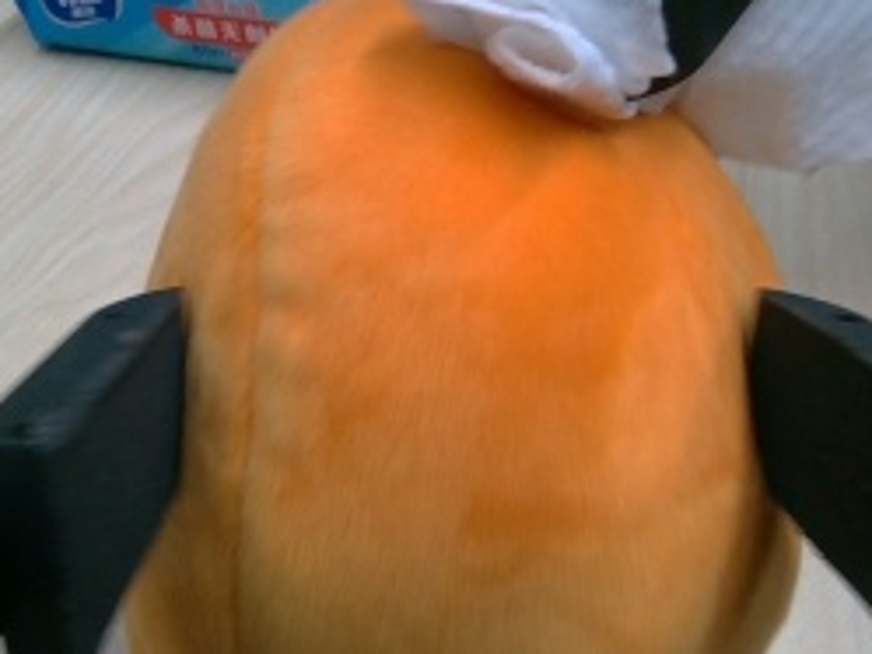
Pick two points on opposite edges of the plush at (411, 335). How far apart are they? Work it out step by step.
Actual size ≈ 6.6 cm
Edges: (190, 335), (747, 335)
Size in pixels = 747 - 190 = 557 px
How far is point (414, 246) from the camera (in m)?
0.079
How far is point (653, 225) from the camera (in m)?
0.090
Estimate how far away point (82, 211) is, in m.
0.251
